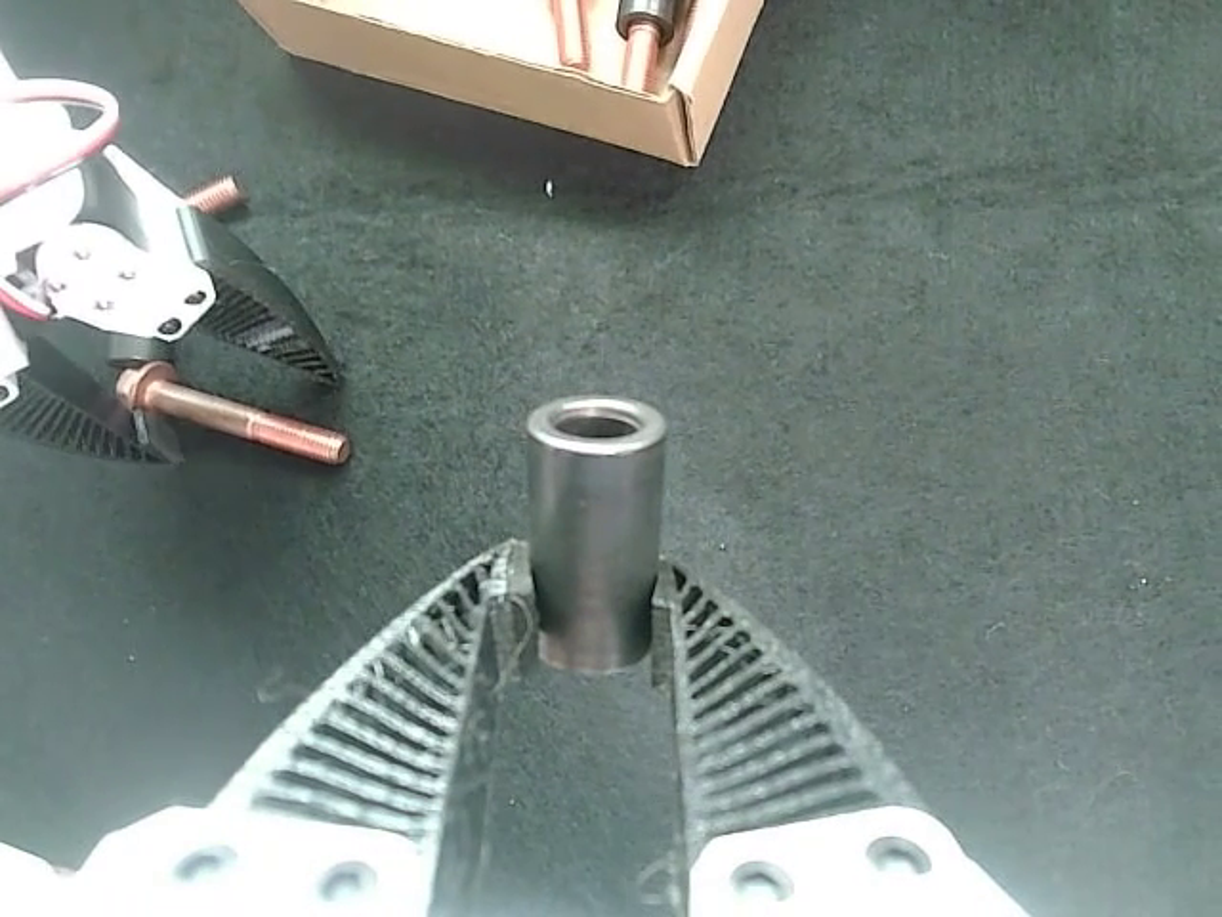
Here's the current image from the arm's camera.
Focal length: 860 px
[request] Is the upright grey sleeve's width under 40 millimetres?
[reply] yes
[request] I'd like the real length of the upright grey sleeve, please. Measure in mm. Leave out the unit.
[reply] 40
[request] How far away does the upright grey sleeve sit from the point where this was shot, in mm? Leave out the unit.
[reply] 117
